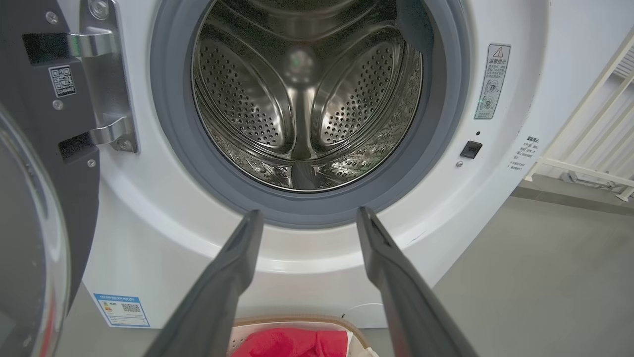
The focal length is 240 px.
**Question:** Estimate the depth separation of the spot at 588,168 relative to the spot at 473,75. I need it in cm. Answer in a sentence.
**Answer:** The spot at 588,168 sits deeper in the scene than the spot at 473,75, by 96.9 centimeters.

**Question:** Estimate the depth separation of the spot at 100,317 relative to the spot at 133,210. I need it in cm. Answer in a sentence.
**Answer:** The spot at 100,317 sits deeper in the scene than the spot at 133,210, by 14.5 centimeters.

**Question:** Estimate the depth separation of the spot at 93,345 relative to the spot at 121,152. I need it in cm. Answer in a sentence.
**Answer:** The spot at 93,345 sits deeper in the scene than the spot at 121,152, by 14.0 centimeters.

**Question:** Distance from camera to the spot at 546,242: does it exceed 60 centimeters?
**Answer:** Yep.

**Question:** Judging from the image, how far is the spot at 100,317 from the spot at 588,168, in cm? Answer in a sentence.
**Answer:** From the spot at 100,317 to the spot at 588,168 it is 201.8 centimeters.

